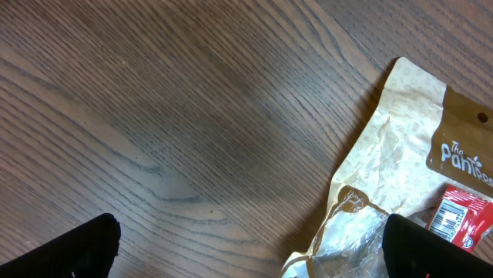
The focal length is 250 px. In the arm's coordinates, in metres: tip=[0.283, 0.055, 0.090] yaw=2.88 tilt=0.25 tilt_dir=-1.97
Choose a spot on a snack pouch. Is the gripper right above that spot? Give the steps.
Snack pouch: pixel (420, 151)
Spot straight below the gripper: (241, 156)
Gap right in the image ≈ 0.120 m
Gap up in the image ≈ 0.010 m
Image right, in the arm's axes = (cos(yaw), sin(yaw)) = (cos(2.88), sin(2.88)) = (-0.966, 0.259)
Image up, in the arm's axes = (-sin(yaw), cos(yaw)) = (-0.259, -0.966)
Move = gap right × image right + gap up × image up = 0.120 × (-0.966, 0.259) + 0.010 × (-0.259, -0.966) = (-0.119, 0.021) m
Target = tip + move = (0.283, 0.055) + (-0.119, 0.021) = (0.164, 0.076) m
Distance to move = √((-0.119)² + 0.021²) = 0.121 m
Lined up (within 0.02 m)? 0.121 ≥ 0.02, so no
